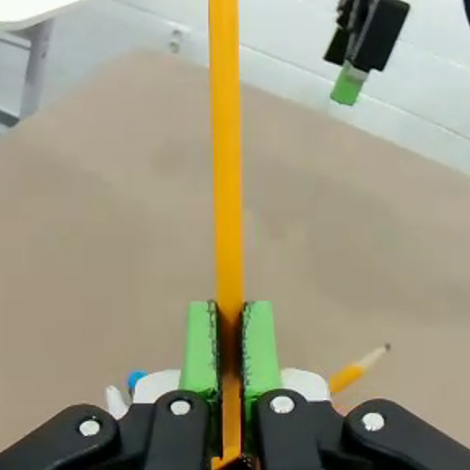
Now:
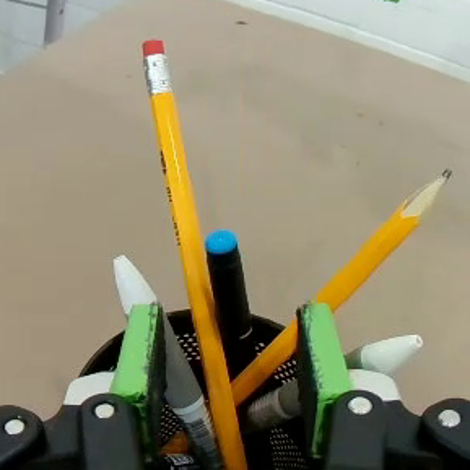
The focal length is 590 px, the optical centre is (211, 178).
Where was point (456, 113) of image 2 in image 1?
[408, 189]
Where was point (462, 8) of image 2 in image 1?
[430, 65]
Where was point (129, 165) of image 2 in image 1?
[105, 241]
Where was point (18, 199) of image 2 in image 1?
[8, 272]
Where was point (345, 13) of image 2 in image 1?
[317, 64]
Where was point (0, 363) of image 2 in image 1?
out of view
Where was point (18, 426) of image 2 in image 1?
on the gripper
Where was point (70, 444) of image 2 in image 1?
on the gripper
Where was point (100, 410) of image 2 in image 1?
on the gripper
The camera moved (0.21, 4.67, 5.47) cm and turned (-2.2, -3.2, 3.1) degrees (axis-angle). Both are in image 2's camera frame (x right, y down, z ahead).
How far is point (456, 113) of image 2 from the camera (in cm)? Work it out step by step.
Match in image 1: (408, 189)
Lens distortion: too large to triangulate
Depth: about 63.3 cm
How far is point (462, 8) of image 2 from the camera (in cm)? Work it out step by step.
Match in image 1: (430, 65)
Lens distortion: too large to triangulate
Depth: about 146.3 cm
